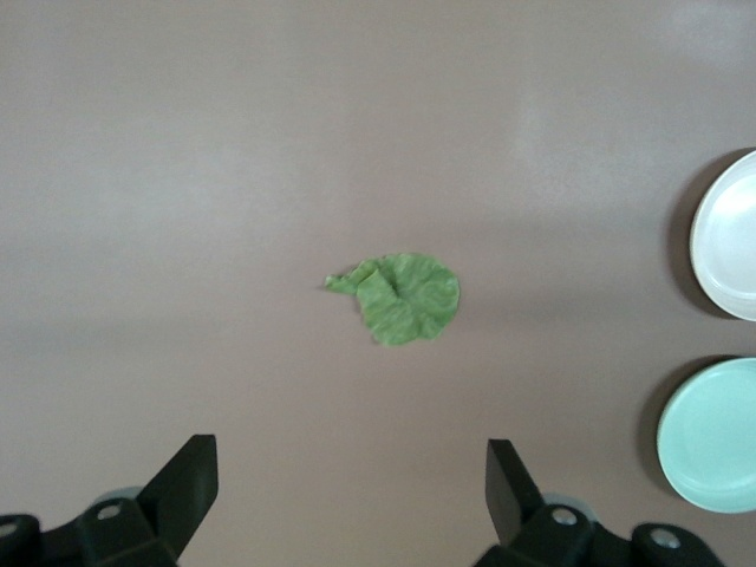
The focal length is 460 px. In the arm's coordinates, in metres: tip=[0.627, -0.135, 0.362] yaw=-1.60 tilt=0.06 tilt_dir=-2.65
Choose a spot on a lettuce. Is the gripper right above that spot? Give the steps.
Lettuce: at (402, 299)
Where the gripper would land: (363, 300)
Offset right in the image ≈ 0.044 m
Offset up in the image ≈ 0.000 m
Image right, in the arm's axes = (cos(yaw), sin(yaw)) = (cos(-1.60), sin(-1.60)) = (-0.029, -1.000)
Image up, in the arm's axes = (-sin(yaw), cos(yaw)) = (1.000, -0.029)
Move = offset right × image right + offset up × image up = 0.044 × (-0.029, -1.000) + 0.000 × (1.000, -0.029) = (-0.001, -0.044) m
New position = tip + move = (0.627, -0.135) + (-0.001, -0.044) = (0.626, -0.179) m
Distance to move = √((-0.001)² + (-0.044)²) = 0.044 m
Lined up (within 0.02 m)? 0.044 ≥ 0.02, so no
